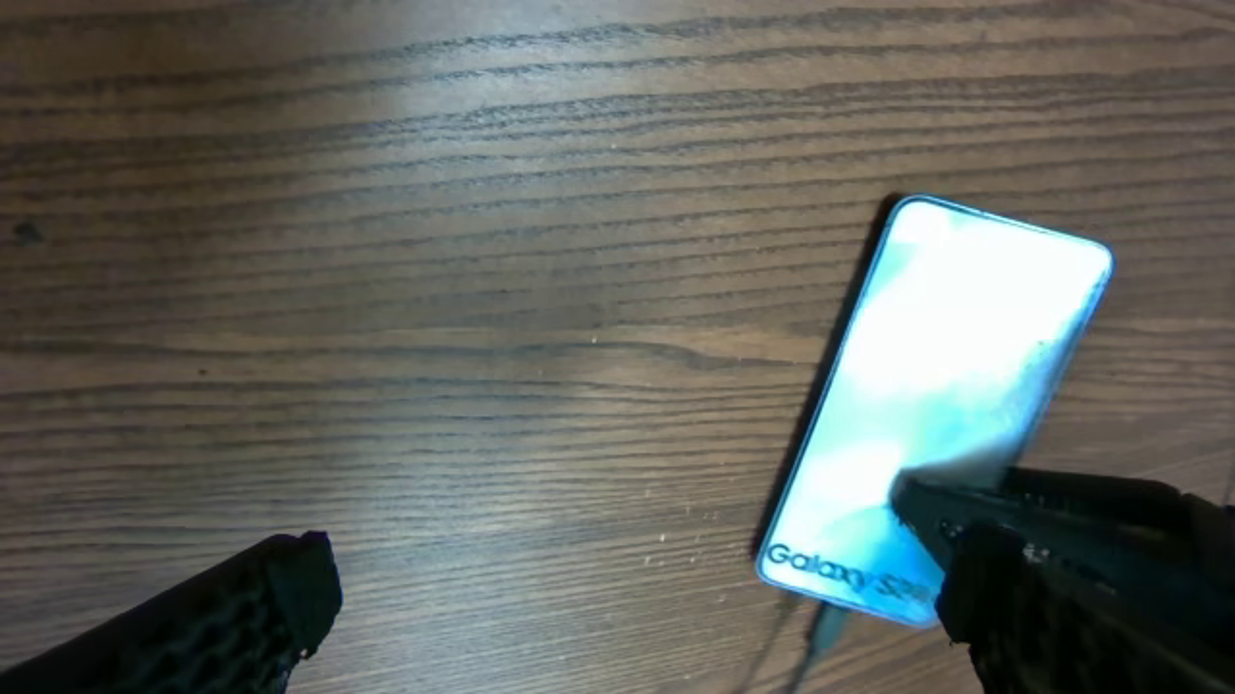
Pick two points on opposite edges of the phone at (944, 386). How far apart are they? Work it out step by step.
Actual size ~ 16.6 cm
Edges: (859, 609), (1009, 220)
Size in the image = sqrt((1009 - 859)**2 + (609 - 220)**2) = 417 px
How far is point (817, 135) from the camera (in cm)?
19.9
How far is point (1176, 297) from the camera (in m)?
0.296
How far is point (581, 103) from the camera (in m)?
0.171
